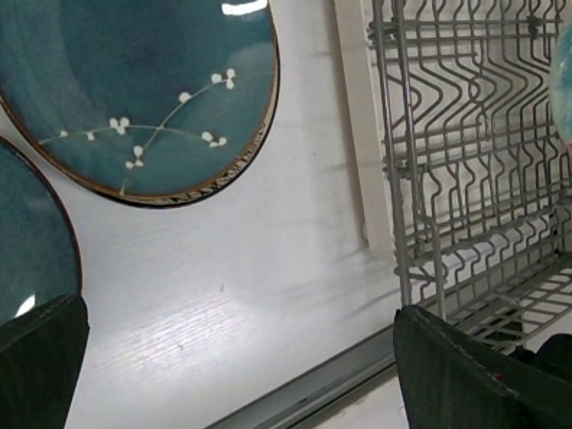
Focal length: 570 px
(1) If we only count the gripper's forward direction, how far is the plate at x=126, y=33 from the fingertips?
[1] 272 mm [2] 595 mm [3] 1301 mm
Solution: 1
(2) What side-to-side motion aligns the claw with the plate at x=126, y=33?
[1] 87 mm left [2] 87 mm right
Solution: 1
